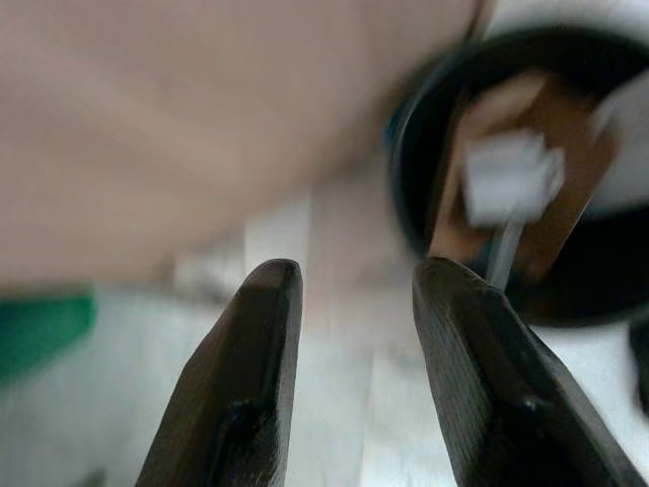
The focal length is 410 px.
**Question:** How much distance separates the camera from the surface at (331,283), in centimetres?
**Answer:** About 67.7 centimeters

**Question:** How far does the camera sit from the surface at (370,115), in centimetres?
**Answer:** About 47.8 centimeters

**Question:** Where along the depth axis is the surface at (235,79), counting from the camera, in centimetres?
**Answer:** About 29.0 centimeters

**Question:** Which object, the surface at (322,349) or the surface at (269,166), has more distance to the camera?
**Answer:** The surface at (322,349)

